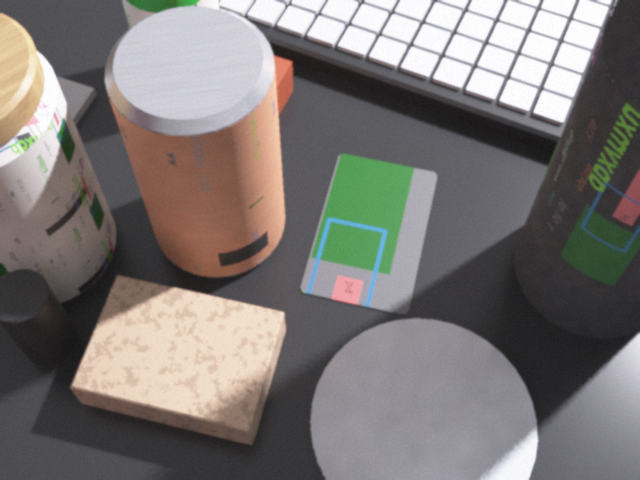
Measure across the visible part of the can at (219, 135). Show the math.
Real size ~ 6.3 cm
Edges: (132, 165), (277, 117)
Size in pixels = sqrt((277 - 132)**2 + (165 - 117)**2) = 153 px
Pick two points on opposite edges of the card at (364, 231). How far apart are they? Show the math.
Real size ~ 5.4 cm
Edges: (319, 221), (422, 244)
Size in pixels = sqrt((422 - 319)**2 + (244 - 221)**2) = 106 px
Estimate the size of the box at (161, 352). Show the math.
Real size ~ 8.2 cm
Edges: (92, 335), (271, 379)
Size in pixels = sqrt((271 - 92)**2 + (379 - 335)**2) = 184 px
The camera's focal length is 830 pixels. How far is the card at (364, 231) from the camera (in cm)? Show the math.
Depth = focal length * real size / size in pixels = 830 * 5.4 / 106 = 42.3 cm
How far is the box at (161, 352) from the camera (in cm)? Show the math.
Depth = focal length * real size / size in pixels = 830 * 8.2 / 184 = 37.0 cm
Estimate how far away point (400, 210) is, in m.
0.430
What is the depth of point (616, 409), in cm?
37.8
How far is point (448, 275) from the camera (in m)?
0.412
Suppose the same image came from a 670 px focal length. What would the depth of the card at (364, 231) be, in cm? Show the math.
Depth = focal length * real size / size in pixels = 670 * 5.4 / 106 = 34.1 cm
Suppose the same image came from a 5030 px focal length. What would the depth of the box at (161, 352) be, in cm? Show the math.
Depth = focal length * real size / size in pixels = 5030 * 8.2 / 184 = 224.2 cm
